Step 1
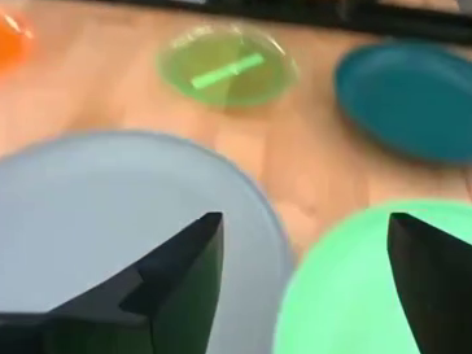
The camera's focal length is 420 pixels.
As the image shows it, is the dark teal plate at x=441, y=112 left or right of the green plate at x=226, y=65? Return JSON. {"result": "right"}
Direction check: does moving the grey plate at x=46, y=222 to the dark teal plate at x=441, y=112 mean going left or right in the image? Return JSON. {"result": "right"}
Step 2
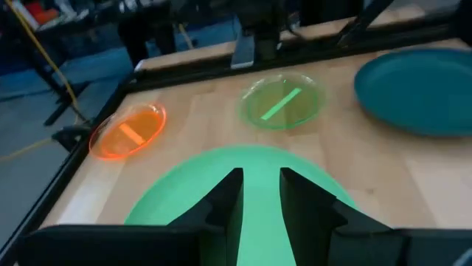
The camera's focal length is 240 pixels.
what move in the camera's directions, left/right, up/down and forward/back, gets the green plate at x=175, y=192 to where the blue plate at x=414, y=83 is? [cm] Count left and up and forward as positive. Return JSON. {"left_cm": -36.0, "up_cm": 15.9, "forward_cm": 4.2}
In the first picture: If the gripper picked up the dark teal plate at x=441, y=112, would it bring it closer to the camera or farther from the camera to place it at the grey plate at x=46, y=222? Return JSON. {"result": "closer"}
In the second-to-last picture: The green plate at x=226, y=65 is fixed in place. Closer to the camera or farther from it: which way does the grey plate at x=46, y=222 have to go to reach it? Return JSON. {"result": "farther"}
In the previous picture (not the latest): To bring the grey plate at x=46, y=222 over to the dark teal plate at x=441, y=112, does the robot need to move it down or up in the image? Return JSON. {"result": "up"}
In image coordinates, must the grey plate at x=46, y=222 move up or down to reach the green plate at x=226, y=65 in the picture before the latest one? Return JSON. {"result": "up"}
